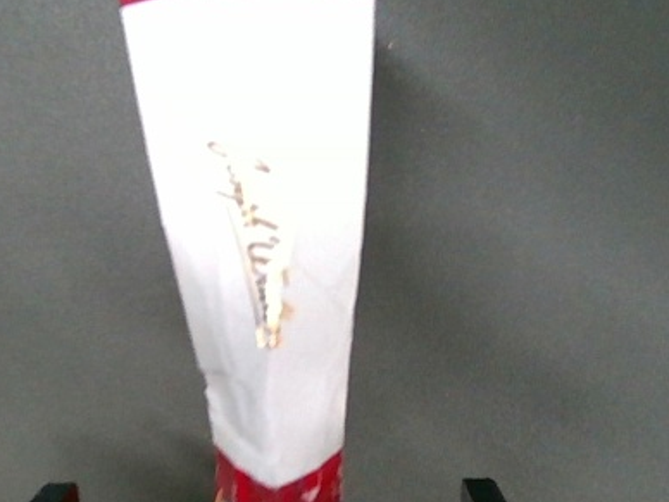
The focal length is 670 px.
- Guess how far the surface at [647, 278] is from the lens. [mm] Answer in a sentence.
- Measured from the camera, the surface at [647, 278] is 211 mm away.
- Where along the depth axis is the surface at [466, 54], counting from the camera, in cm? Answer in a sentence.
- From the viewpoint of this photo, the surface at [466, 54] is 19.9 cm away.
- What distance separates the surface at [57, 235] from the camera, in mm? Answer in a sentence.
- The distance from the camera to the surface at [57, 235] is 203 mm.
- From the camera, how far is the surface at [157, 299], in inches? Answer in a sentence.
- Along the camera's viewing axis, the surface at [157, 299] is 8.2 in out.
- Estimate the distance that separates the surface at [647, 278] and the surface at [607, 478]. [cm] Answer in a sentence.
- In the real scene, the surface at [647, 278] and the surface at [607, 478] are separated by 6.8 cm, point to point.
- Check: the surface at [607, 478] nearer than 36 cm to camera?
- Yes.
